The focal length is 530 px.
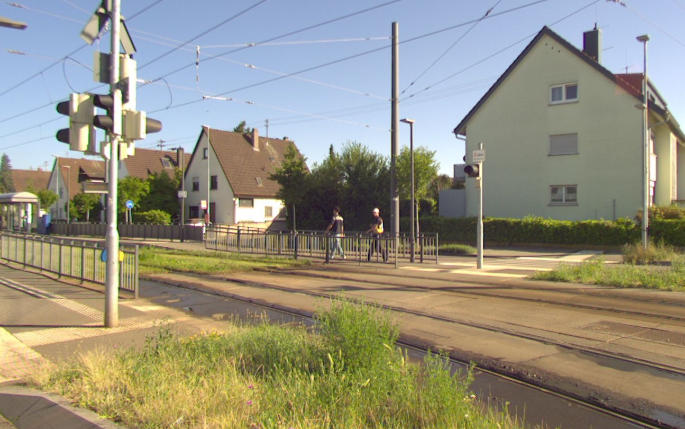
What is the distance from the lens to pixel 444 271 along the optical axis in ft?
47.4

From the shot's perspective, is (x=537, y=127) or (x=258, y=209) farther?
(x=258, y=209)

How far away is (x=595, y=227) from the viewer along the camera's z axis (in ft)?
73.1

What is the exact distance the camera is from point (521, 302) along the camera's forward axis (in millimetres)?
8978

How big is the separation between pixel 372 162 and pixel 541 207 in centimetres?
1052

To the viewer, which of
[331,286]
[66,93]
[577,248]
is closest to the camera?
[66,93]

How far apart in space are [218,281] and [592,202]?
22.4 metres

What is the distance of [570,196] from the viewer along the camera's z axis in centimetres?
2850

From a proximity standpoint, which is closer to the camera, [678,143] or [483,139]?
[483,139]

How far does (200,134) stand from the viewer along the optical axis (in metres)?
51.8

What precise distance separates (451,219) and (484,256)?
6.08 meters

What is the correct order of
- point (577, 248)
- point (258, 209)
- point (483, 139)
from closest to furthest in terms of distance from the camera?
point (577, 248)
point (483, 139)
point (258, 209)

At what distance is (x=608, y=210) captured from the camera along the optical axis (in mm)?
27097

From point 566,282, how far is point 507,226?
14.0 m

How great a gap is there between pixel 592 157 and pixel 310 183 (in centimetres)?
1554

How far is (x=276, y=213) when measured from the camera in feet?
172

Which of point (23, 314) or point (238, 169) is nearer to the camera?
point (23, 314)

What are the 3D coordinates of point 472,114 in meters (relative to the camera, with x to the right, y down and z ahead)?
(8.00, -5.97, 31.90)

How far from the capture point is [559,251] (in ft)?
75.4

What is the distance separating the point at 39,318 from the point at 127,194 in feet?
131

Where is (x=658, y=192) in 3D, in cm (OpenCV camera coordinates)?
(1805, -122, 2921)

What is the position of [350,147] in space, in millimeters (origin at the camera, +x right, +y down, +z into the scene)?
(539, -4119, 33465)

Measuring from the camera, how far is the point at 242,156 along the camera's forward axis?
5291cm
